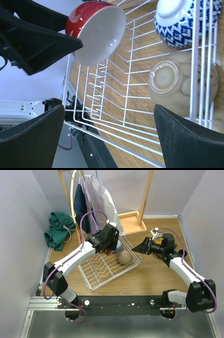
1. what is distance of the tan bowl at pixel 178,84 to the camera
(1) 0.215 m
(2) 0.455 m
1
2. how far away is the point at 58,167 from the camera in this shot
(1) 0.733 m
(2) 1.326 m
1
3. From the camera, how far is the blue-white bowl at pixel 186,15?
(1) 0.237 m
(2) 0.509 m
1
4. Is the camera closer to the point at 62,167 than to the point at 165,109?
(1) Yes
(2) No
2
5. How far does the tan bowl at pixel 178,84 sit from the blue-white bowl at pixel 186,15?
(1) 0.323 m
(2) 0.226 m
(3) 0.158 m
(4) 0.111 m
4
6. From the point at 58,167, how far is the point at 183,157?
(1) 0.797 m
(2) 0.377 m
1
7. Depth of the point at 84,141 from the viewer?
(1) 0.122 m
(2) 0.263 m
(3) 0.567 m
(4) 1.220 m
3
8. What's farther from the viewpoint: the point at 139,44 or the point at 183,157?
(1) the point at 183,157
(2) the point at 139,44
2
